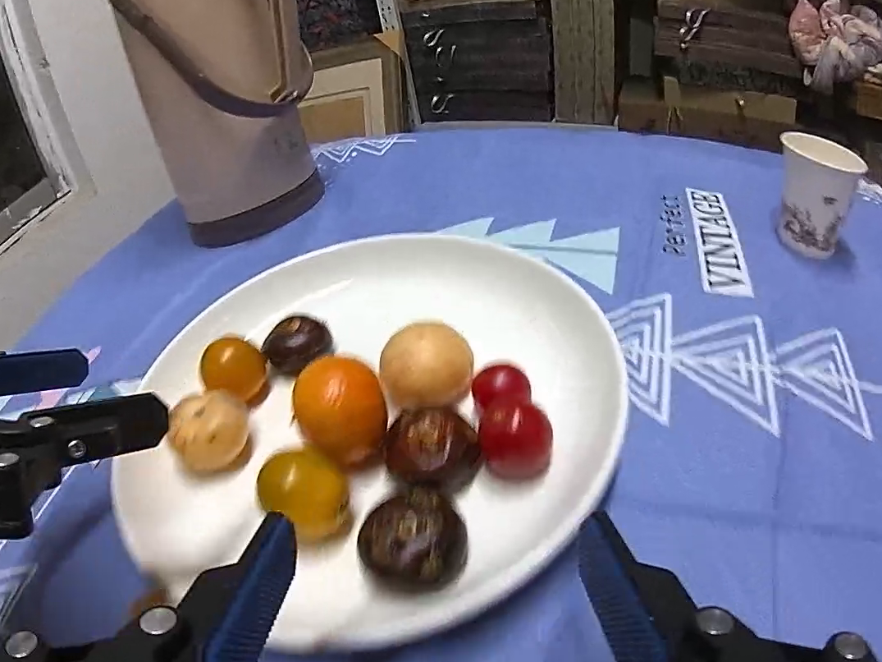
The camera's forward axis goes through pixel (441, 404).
Report x, y, z in mm for the tall beige thermos jug, relative to the camera, with axes x right, y down, z forward. Answer: (-201, -336, 306)
so where's the paper cup relative to the camera? x, y, z please, in mm, axes x right, y down, z forward. Answer: (272, -155, 250)
